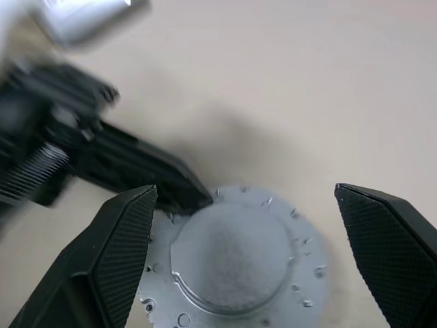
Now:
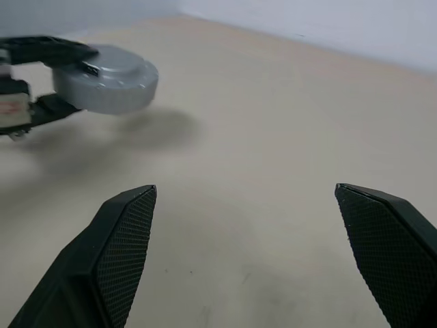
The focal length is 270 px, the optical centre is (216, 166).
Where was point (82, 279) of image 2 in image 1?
on the gripper
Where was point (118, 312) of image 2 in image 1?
on the gripper
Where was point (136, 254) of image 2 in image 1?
on the gripper
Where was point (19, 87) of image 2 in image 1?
moved
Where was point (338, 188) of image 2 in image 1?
on the gripper
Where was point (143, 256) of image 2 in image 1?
on the gripper
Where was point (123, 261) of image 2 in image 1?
on the gripper
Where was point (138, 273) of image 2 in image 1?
on the gripper
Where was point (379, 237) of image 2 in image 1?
on the gripper
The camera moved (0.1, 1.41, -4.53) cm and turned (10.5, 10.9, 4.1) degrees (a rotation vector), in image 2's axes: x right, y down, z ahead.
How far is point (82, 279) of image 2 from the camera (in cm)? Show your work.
Same point in image 1: it moves with the camera, so can't triangulate
Estimated depth ≈ 5.5 cm
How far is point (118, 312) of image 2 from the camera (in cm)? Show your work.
Same point in image 1: it moves with the camera, so can't triangulate
Estimated depth ≈ 6.7 cm
